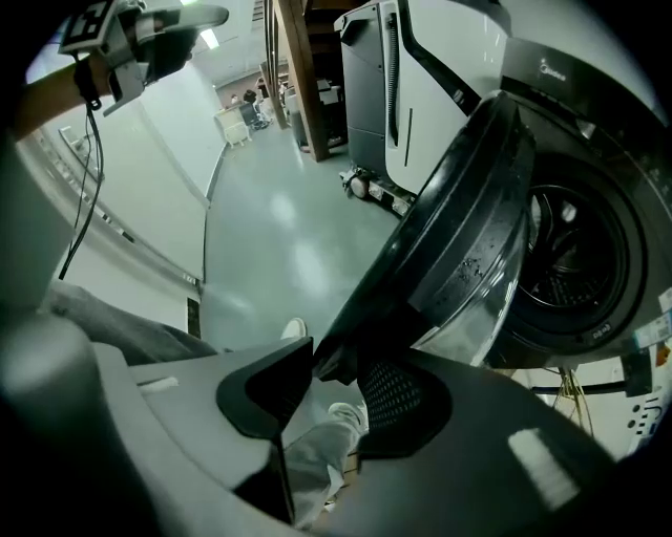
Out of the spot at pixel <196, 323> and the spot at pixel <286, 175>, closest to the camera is the spot at pixel <196, 323>.
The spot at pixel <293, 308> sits 727 millimeters from the camera.
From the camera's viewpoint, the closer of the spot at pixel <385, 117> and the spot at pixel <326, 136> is the spot at pixel <385, 117>.
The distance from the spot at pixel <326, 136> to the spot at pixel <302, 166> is 354 millimeters.
